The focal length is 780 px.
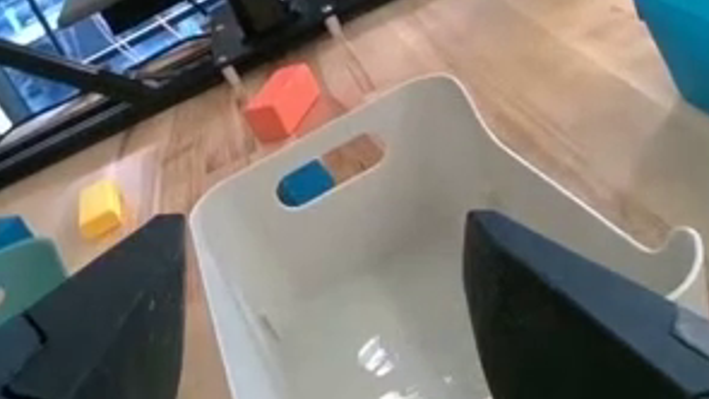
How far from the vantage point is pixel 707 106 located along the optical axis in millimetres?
406

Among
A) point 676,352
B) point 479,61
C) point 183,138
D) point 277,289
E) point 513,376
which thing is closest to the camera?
point 676,352

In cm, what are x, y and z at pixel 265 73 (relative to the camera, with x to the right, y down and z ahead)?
(-8.3, -11.7, 70.7)

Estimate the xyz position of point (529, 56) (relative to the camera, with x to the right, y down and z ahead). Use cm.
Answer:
(11.6, -9.7, 53.4)

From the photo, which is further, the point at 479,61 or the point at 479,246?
the point at 479,61

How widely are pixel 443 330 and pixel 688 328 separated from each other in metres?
0.282

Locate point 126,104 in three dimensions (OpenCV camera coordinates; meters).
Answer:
(-0.230, -0.095, 0.755)

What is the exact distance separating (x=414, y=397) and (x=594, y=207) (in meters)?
0.130

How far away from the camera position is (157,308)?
0.086 m

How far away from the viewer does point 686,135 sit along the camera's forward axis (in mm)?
405

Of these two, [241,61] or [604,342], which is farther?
[241,61]

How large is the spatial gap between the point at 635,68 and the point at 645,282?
235 millimetres

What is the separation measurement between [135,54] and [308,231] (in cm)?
64.2

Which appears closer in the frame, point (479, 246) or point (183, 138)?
point (479, 246)

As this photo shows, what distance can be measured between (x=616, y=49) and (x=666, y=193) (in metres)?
0.151

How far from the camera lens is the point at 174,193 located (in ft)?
1.907

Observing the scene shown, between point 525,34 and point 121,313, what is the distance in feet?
1.724

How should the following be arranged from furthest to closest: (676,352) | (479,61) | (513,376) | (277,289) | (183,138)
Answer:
(183,138), (479,61), (277,289), (513,376), (676,352)

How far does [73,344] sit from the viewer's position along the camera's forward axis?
0.068 m

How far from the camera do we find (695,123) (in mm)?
408

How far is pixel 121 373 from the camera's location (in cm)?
7.4

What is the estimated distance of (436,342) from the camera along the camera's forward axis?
351 mm

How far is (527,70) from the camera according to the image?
52.0cm
